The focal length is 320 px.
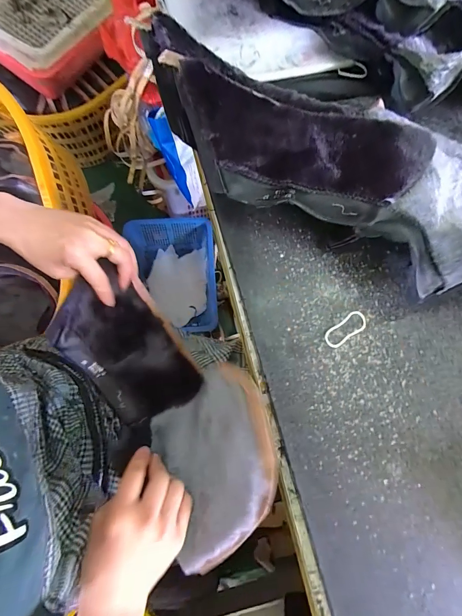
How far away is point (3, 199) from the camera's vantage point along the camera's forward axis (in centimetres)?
32.9

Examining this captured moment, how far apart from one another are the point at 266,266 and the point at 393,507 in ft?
0.868

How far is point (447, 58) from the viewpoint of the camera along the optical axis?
1.277ft

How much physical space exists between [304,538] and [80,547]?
206 mm

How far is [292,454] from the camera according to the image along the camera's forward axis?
1.014 feet

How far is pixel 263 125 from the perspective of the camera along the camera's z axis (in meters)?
0.341

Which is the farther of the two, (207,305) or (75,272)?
(207,305)

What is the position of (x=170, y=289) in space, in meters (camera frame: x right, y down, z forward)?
(-0.222, -0.068, 1.174)

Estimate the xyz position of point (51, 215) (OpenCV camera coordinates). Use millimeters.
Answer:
(-185, -96, 334)

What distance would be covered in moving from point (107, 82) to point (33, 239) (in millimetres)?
1101

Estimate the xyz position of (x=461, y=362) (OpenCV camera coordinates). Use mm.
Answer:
(241, 57, 338)

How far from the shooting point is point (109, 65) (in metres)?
1.147

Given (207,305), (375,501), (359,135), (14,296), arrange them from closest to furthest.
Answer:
(375,501) < (359,135) < (14,296) < (207,305)

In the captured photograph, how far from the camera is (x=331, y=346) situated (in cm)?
33.6

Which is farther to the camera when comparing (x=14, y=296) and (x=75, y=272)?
(x=14, y=296)

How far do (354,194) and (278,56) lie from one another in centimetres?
27.8

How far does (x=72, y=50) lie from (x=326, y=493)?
4.029ft

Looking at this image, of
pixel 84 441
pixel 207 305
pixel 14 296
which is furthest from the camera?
pixel 207 305

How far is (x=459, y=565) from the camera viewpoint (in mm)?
288

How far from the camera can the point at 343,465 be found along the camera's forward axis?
30.7 cm

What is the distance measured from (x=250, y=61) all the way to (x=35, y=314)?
0.665 m

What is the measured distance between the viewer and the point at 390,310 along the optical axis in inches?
13.79
